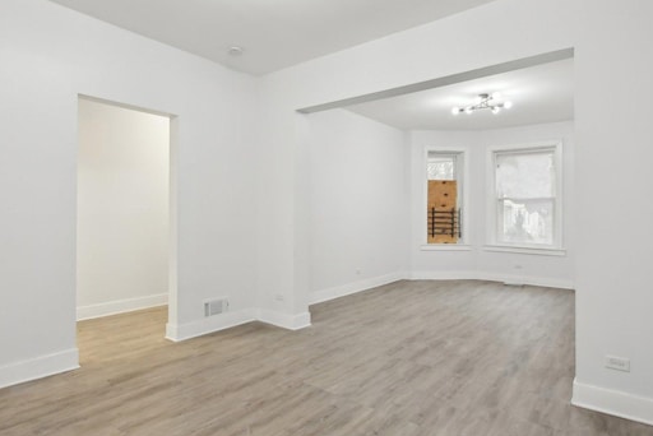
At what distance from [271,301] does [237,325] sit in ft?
1.51

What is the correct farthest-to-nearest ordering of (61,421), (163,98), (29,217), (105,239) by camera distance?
1. (105,239)
2. (163,98)
3. (29,217)
4. (61,421)

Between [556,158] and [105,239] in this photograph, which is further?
[556,158]

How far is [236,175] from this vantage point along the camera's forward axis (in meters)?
4.63

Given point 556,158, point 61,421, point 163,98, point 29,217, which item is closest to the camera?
point 61,421

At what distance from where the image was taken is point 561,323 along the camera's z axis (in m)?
4.88

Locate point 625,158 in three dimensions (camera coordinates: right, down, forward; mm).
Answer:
(1914, -386, 2682)

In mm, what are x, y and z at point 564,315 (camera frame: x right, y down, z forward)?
(2945, 1205, 5238)

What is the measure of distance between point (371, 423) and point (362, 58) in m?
3.15

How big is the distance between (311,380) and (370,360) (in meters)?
0.68

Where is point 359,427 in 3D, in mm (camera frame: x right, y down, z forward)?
(188, 1251, 2473)

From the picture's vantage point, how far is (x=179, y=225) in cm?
402

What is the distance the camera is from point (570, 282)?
7017 millimetres

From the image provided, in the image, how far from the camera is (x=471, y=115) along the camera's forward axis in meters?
6.63

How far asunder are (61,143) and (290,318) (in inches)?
111

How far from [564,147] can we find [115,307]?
748cm

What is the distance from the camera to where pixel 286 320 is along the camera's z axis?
4543 millimetres

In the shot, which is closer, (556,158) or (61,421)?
(61,421)

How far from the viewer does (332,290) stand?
602cm

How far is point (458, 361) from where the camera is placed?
11.8ft

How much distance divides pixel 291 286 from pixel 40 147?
2745 mm

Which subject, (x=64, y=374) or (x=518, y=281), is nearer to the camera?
(x=64, y=374)

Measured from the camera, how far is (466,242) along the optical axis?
25.9 feet
